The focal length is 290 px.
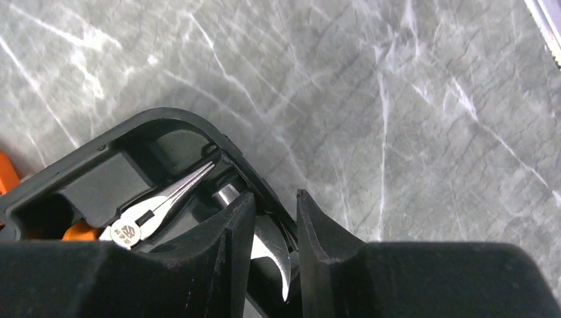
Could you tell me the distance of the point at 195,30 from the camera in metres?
0.155

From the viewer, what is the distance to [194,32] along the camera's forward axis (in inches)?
6.10

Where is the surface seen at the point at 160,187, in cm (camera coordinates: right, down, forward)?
(-6.6, 1.5, 15.0)

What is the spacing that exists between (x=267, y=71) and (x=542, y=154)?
7.40 inches

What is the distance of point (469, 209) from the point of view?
0.191m

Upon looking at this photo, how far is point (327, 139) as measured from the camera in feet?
0.568

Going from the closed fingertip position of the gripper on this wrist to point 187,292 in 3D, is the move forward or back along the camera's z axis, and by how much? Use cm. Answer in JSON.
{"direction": "back", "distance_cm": 9.6}

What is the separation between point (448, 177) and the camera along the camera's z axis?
185 millimetres

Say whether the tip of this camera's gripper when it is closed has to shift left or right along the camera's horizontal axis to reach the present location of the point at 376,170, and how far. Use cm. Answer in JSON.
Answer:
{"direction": "right", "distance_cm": 6.2}

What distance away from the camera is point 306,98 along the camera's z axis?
167mm

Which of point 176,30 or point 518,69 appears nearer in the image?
point 176,30

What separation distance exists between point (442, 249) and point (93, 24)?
0.185m

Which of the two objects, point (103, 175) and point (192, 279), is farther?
point (103, 175)

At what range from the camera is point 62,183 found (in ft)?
0.465

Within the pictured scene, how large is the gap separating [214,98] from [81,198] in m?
0.086

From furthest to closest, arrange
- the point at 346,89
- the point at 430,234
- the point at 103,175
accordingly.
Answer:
1. the point at 430,234
2. the point at 346,89
3. the point at 103,175

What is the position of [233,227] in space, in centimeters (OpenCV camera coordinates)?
(-1.6, 2.2, 9.0)

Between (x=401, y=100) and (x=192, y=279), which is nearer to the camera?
(x=192, y=279)

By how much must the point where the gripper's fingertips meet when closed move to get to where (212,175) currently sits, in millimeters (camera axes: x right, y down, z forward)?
(-34, -9, 8)

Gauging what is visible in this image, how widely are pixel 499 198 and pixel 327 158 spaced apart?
0.123 metres

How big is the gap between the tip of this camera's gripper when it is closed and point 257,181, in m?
0.015

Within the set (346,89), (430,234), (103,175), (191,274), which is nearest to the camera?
(191,274)

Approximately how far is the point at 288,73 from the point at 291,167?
0.180 feet

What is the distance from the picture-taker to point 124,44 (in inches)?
6.01

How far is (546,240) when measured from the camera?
0.660 feet

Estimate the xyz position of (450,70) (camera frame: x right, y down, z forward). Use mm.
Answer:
(99, -52, 172)

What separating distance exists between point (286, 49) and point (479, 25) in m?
0.116
